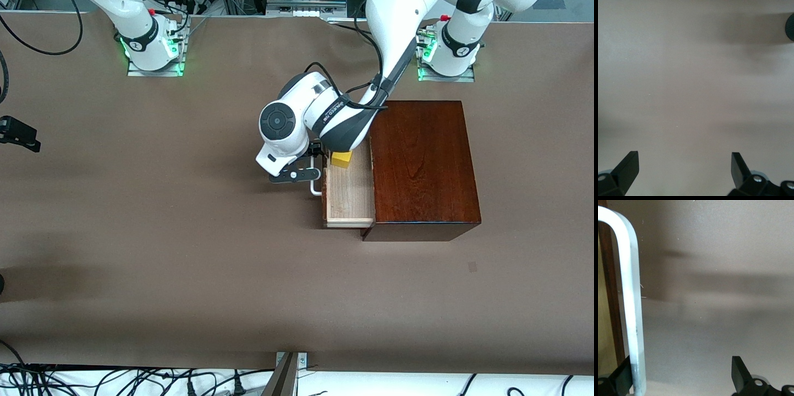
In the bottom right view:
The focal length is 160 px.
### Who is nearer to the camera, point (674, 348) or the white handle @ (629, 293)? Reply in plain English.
Between point (674, 348) and the white handle @ (629, 293), the one closer to the camera is the white handle @ (629, 293).

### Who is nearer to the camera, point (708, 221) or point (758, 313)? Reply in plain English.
Between point (708, 221) and point (758, 313), the one closer to the camera is point (708, 221).

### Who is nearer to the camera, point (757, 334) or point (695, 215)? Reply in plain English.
Between point (757, 334) and point (695, 215), the one closer to the camera is point (695, 215).

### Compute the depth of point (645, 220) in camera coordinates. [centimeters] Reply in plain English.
From where the picture was taken, point (645, 220) is about 22.9 centimeters away.

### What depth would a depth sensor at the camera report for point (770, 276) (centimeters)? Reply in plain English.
The photo places point (770, 276) at a depth of 23.4 centimeters.

